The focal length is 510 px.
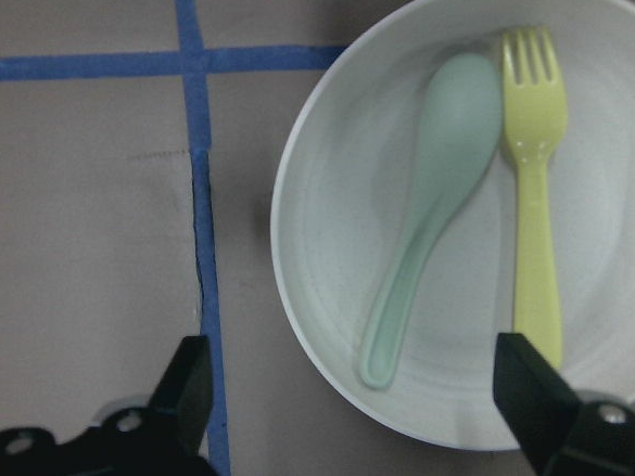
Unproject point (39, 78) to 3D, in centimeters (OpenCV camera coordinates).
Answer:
(-11.5, -6.6, 20.8)

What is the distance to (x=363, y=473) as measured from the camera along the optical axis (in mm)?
263

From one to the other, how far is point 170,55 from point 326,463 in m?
0.208

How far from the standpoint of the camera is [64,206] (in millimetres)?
221

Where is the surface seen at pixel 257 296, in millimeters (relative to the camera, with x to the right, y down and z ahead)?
(-28, 27, 237)

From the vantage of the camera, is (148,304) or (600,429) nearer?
(600,429)

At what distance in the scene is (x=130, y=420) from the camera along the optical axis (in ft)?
0.332

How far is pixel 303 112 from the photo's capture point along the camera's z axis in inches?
7.68

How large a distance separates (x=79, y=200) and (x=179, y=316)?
68mm

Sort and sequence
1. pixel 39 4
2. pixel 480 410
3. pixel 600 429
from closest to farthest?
pixel 600 429 → pixel 39 4 → pixel 480 410

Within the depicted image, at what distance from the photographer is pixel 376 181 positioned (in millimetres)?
228

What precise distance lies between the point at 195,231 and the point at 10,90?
0.313 ft

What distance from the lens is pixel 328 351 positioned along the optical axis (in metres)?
0.224

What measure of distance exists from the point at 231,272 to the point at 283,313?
3.1 centimetres

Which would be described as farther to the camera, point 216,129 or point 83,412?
point 83,412

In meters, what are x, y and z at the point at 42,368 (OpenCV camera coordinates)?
(-0.128, 0.061, 0.237)

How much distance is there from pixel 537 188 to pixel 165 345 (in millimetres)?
182

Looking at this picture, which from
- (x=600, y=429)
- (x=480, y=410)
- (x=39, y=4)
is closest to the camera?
(x=600, y=429)

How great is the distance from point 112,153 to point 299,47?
0.092 metres

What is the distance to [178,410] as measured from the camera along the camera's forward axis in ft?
0.359

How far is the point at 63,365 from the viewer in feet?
0.780

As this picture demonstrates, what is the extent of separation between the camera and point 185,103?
0.215 meters

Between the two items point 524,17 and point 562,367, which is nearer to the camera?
point 524,17
